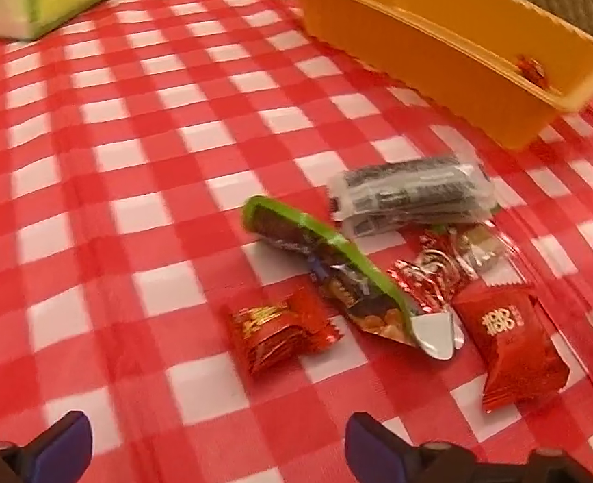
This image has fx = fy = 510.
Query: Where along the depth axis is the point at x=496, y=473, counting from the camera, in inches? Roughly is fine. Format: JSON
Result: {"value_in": 3}
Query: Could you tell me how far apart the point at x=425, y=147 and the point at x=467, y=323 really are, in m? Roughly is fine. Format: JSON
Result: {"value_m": 0.14}
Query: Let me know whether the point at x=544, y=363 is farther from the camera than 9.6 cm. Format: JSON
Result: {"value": true}
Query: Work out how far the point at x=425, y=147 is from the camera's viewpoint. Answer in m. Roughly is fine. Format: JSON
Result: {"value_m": 0.33}
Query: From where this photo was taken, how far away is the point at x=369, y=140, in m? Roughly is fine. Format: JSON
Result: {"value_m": 0.34}
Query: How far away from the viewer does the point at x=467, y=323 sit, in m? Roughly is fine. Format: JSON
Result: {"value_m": 0.24}
